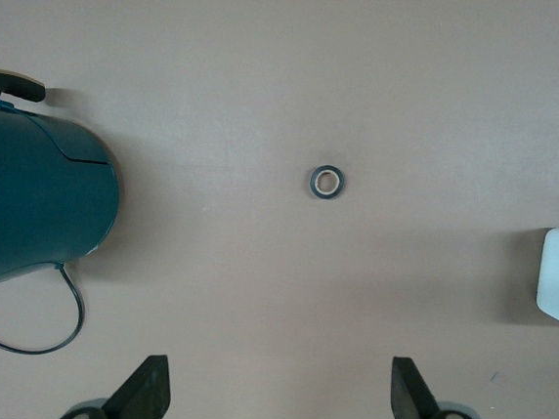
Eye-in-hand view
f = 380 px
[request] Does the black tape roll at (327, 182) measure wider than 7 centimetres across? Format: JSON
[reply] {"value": false}
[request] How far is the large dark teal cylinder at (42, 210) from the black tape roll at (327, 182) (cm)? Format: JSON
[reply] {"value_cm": 38.7}
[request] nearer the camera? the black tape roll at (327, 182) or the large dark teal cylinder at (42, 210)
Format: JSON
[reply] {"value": "large dark teal cylinder"}
